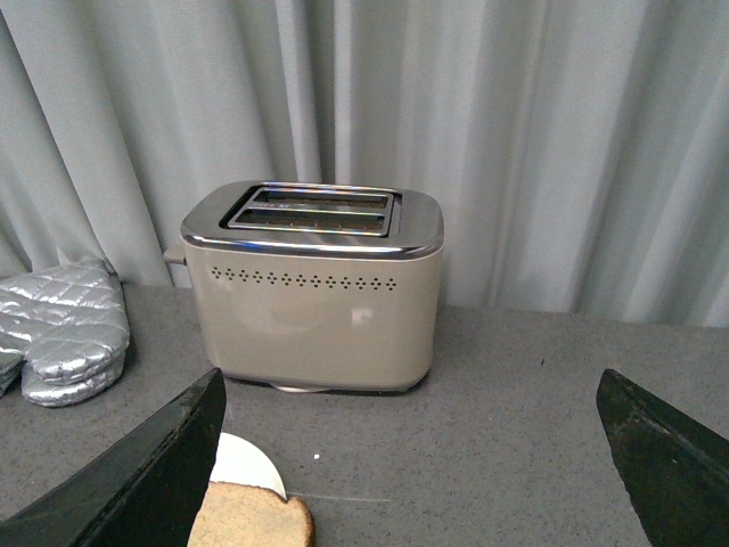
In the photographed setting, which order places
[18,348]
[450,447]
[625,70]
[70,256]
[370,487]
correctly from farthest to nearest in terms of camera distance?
1. [70,256]
2. [18,348]
3. [625,70]
4. [450,447]
5. [370,487]

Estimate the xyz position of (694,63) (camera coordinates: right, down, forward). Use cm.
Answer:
(35.1, -23.1, 48.0)

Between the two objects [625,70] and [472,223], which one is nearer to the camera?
[625,70]

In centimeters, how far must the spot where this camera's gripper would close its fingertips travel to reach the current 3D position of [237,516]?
31.4

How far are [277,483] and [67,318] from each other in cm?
36.2

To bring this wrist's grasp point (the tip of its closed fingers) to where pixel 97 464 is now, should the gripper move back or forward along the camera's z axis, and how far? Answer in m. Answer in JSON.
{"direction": "back", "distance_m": 0.031}

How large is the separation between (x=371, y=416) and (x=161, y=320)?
0.324 metres

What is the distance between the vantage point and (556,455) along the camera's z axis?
1.375 ft

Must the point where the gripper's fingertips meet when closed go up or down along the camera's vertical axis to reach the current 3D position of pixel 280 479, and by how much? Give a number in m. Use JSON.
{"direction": "down", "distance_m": 0.147}

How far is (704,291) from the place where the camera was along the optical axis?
0.595 metres

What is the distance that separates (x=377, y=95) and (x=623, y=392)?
51.4 cm

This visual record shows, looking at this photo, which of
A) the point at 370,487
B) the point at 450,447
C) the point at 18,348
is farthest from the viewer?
the point at 18,348

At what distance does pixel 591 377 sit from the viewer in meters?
0.509

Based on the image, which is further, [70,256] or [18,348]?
[70,256]

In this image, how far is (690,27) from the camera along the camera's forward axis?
0.468m

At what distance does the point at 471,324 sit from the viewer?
23.46 inches

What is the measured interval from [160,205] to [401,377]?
16.64 inches

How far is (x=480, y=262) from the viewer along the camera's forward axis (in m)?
0.630

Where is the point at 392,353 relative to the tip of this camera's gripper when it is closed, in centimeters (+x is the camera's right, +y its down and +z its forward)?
(1.9, 5.0, 34.3)

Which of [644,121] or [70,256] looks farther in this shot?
[70,256]

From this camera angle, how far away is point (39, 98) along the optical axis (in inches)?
20.57

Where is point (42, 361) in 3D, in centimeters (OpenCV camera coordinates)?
(-33.7, 8.6, 46.9)

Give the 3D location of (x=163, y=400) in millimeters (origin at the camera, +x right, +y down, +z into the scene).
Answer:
(-215, 129, 481)

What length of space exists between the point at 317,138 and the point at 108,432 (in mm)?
397

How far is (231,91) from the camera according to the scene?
1.676 ft

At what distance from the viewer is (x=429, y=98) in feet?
1.768

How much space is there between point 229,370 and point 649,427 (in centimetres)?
45.0
